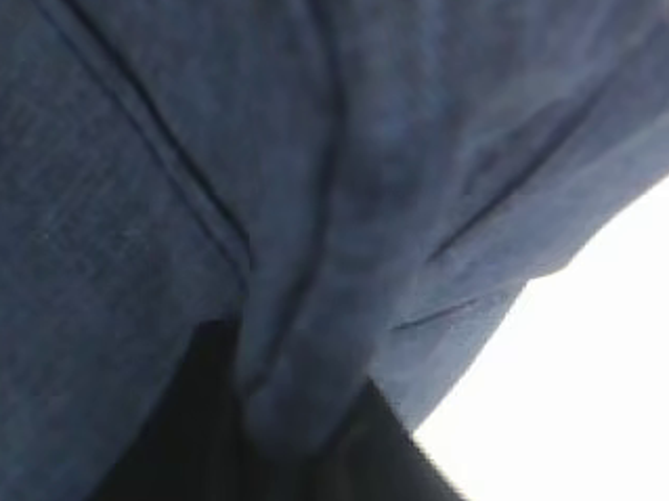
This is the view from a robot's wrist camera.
What's the spatial distance between the spot at (x=605, y=277) and the spot at (x=667, y=432)? I need it in centimetres.
4.2

In the actual world, the spot at (x=475, y=432) is how far from the spot at (x=575, y=338)? I need it in centimetres.
4.1

So how far away from us is the spot at (x=581, y=336) in this picture? I need it in centimetres.
28.3

Estimate how far from the lens the spot at (x=605, y=277) is. I need it in centimetres.
29.4

depth of the spot at (x=575, y=338)
I need it in centimetres.
28.2

